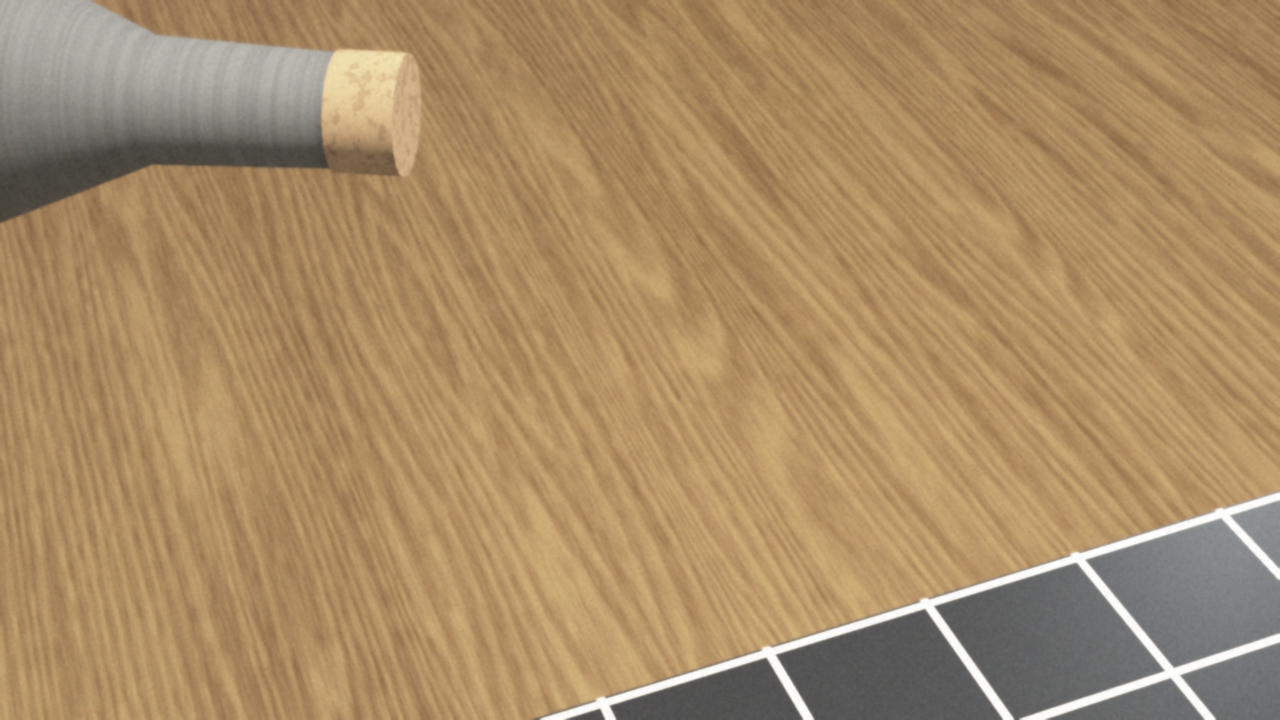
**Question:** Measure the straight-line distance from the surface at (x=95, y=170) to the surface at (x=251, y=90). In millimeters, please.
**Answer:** Roughly 45mm.

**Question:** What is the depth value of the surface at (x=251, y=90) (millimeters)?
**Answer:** Roughly 460mm.

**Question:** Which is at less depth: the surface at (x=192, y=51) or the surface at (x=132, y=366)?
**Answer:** The surface at (x=192, y=51).

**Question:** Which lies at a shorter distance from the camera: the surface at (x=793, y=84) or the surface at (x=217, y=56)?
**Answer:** The surface at (x=217, y=56).

